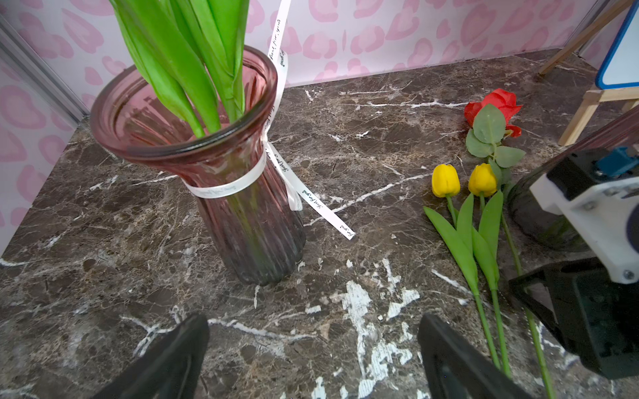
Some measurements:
1. Distance from camera to the red rose located at 494,103: does it exceed 32 inches? Answer yes or no.
no
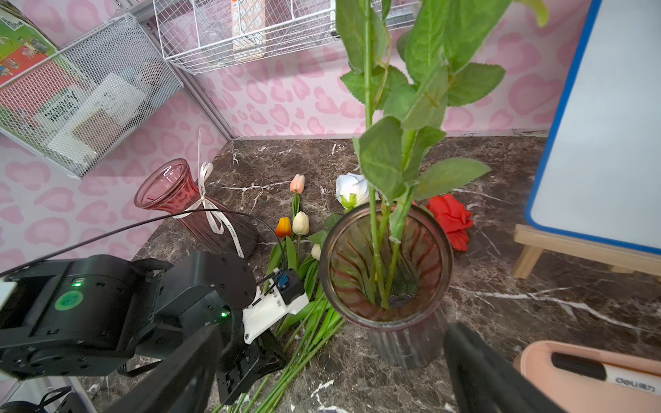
2. Distance from camera to point 427,129: does it exceed 2.5 inches? Answer yes or no.
yes
